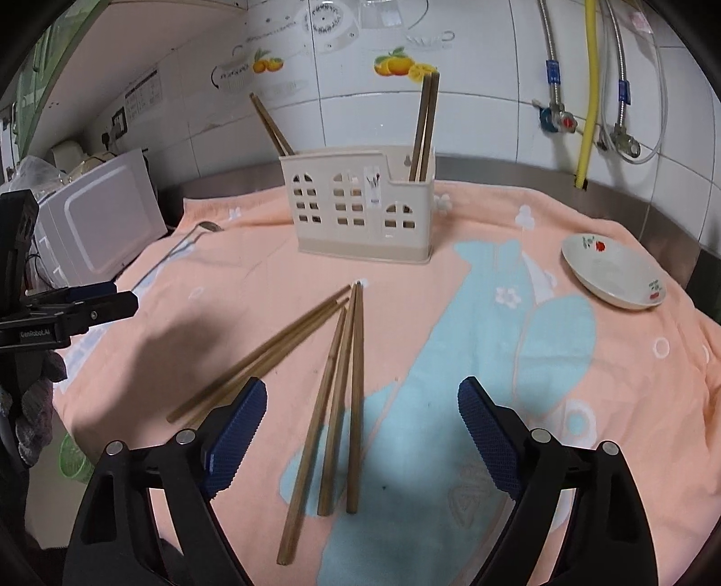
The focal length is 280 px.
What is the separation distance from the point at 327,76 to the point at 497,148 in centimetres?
30.4

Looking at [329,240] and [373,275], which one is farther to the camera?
[329,240]

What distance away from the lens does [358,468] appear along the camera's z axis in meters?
0.16

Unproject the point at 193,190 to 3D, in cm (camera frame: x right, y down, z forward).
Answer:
(-38.5, -26.9, 52.0)

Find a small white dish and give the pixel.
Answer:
(613,271)

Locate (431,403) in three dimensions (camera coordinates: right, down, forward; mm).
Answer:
(54, 73, 196)

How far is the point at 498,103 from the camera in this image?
306 mm

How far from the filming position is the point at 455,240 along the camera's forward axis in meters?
0.39

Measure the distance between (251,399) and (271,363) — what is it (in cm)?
14.9

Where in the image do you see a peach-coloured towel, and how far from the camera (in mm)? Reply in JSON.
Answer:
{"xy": [586, 343], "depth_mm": 212}

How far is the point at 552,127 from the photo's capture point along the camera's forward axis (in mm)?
289

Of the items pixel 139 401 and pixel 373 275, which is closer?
pixel 139 401

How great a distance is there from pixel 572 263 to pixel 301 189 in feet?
1.25

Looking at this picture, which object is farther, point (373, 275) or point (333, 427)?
point (373, 275)

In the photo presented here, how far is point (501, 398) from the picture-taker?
0.19 meters

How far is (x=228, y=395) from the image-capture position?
0.21 m

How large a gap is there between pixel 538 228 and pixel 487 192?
10.7 cm

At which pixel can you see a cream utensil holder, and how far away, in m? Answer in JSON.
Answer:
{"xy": [361, 212], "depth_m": 0.321}

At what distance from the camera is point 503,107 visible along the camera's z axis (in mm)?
307

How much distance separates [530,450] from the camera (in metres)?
0.06
